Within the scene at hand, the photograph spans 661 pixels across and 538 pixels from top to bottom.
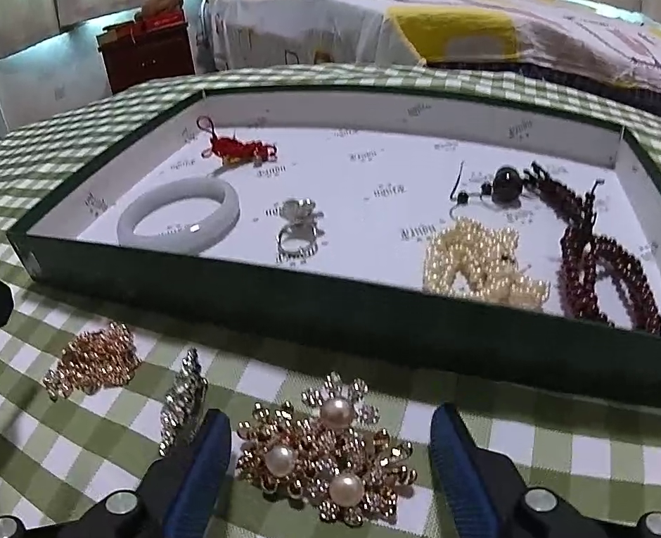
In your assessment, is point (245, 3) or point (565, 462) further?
point (245, 3)

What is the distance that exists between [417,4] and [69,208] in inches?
23.98

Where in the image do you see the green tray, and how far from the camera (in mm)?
[377,313], 131 mm

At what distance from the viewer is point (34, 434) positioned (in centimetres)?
12.8

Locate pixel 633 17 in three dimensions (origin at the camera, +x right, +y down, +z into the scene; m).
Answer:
(1.216, -1.062, 1.197)

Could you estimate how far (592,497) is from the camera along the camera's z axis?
9.9 cm

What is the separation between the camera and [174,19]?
182.6 centimetres

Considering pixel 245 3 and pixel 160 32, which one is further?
pixel 160 32

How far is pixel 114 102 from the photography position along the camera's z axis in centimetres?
50.4

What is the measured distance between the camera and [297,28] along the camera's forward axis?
0.80m

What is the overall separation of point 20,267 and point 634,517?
0.32m

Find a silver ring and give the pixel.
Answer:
(299, 232)

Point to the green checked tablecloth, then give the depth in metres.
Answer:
(588, 454), 0.111 metres

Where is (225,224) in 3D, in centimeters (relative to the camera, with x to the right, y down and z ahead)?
(-5.2, -2.3, 21.1)

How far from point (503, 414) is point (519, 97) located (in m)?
0.34

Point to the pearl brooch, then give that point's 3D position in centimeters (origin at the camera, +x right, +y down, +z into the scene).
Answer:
[325,458], at (-0.1, 5.0, 10.8)

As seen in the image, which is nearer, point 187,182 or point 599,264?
point 599,264

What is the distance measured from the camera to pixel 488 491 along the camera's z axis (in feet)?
0.25

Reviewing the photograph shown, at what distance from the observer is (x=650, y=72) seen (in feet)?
2.29

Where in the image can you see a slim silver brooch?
(184,398)

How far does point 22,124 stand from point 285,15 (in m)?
2.10

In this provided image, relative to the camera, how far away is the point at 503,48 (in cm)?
56.6

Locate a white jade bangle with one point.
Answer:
[177,215]
